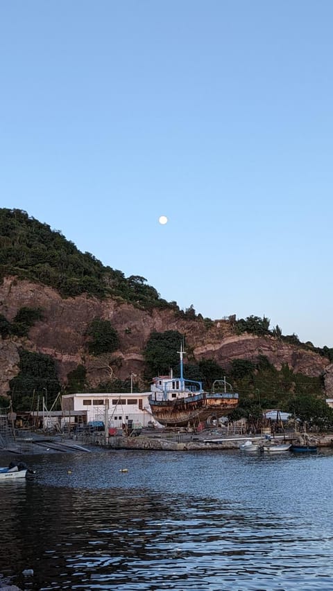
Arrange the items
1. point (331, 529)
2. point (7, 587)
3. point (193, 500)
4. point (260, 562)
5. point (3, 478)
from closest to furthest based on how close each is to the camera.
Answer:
point (7, 587)
point (260, 562)
point (331, 529)
point (193, 500)
point (3, 478)

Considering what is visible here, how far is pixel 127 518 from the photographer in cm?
2917

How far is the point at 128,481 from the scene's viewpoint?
143 feet

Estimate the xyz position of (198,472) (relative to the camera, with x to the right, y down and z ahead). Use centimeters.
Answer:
(244, 1372, 4884)

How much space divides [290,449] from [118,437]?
808 inches

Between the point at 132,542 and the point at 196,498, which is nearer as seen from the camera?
the point at 132,542

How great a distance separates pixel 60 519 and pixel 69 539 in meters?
4.65

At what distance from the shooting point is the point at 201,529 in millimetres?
26453

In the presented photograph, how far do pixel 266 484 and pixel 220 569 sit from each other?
2327cm

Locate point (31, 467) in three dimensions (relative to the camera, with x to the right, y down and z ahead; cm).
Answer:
(-1155, 1472, 5412)

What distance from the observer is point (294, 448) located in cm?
7294

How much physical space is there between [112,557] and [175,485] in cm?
2039

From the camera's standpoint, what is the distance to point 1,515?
30.4 meters

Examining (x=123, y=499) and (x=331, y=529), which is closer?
(x=331, y=529)

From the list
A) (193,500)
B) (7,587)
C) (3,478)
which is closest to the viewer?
(7,587)

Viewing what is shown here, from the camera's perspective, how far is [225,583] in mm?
18422

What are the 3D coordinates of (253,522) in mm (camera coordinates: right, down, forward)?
(3872, 10119, 28125)

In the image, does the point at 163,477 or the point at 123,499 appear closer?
the point at 123,499

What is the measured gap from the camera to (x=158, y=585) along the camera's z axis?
718 inches

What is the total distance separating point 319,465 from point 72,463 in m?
22.0

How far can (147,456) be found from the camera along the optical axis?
65.0 m

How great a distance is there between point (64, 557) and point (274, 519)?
11.4 meters

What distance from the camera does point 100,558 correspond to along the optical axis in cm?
2147
